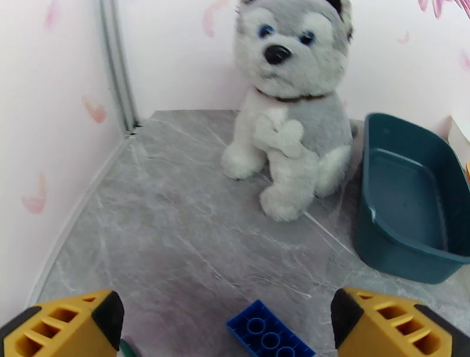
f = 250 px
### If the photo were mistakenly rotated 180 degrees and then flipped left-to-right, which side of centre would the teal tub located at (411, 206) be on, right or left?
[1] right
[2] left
1

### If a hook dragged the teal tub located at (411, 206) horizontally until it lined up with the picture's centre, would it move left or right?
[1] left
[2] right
1

